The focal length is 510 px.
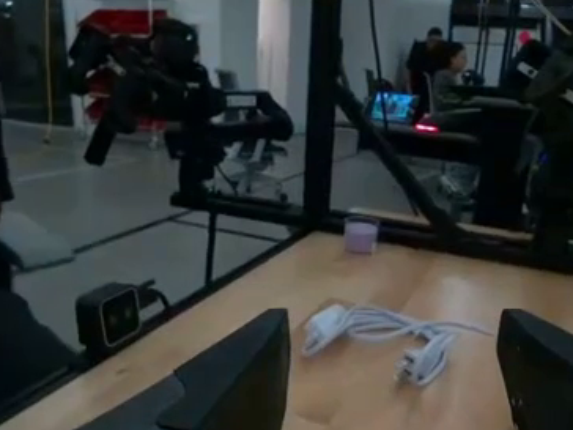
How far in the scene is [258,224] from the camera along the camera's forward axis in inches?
33.67

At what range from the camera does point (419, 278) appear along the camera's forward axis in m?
0.632

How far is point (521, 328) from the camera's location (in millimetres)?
88

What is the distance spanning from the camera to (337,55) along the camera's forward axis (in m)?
0.737

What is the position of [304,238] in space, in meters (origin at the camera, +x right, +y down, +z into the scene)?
(0.029, 0.036, 0.762)

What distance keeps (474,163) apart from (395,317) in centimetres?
69.5

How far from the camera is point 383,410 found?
14.78 inches

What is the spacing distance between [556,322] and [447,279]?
0.468ft

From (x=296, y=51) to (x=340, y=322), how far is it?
16.221ft

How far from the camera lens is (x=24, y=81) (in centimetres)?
506.9

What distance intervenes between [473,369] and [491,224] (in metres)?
0.709

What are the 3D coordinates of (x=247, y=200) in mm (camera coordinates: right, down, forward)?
(-62, -22, 876)

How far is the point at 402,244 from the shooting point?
2.461 ft

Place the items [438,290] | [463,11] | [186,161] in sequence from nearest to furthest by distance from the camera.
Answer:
[438,290] → [186,161] → [463,11]

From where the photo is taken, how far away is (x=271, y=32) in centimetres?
494.9

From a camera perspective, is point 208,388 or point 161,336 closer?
point 208,388

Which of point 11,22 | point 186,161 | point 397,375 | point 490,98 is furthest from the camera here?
point 11,22

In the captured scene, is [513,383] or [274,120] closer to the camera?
[513,383]

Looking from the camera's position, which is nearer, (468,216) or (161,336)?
(161,336)

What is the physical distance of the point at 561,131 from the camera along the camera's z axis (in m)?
0.560

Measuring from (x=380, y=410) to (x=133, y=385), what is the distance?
0.193m

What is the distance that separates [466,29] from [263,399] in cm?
448.8

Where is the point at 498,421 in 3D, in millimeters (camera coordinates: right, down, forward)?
(159, 156, 362)
